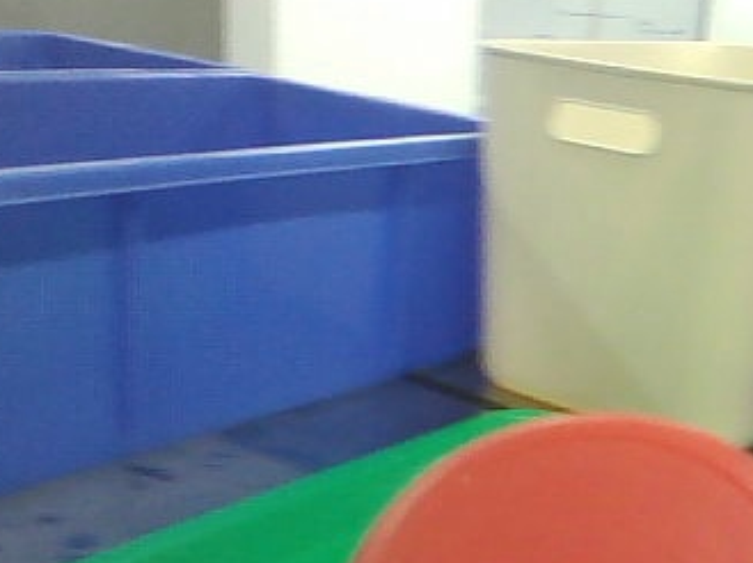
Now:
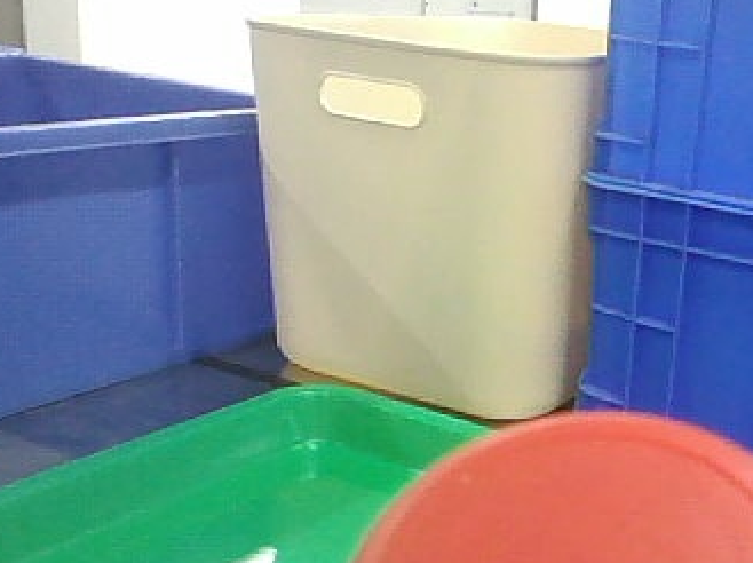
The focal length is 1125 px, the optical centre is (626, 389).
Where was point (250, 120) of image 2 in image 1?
[474, 144]
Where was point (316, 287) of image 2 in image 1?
[530, 310]
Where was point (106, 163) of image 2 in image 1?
[341, 184]
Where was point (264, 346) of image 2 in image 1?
[470, 366]
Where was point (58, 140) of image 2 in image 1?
[300, 161]
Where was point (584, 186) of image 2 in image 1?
out of view
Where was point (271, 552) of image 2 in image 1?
out of view
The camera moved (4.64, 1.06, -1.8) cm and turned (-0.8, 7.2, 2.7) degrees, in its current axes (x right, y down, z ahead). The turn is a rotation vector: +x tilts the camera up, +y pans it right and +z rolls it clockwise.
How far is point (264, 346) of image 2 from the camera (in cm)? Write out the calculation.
Same point in image 1: (470, 366)
Lens distortion: small
Corrected for the turn = (470, 366) rotated by (0.8, -7.2, -2.7) degrees = (321, 360)
Shift in x = 321 - 264 = 57 px
Pixels from centre = 321 - 626 = -305 px
Depth = (focal length · move right - pixels from centre · move ahead) / shift = (1125 · 4.64 - (-305) · (-1.8)) / 57 = (5220 - 549) / 57 = 4671 / 57 = 81.9 cm
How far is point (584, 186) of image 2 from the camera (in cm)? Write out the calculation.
Same point in image 1: out of view, so can't triangulate
Estimated depth ≈ 69.1 cm
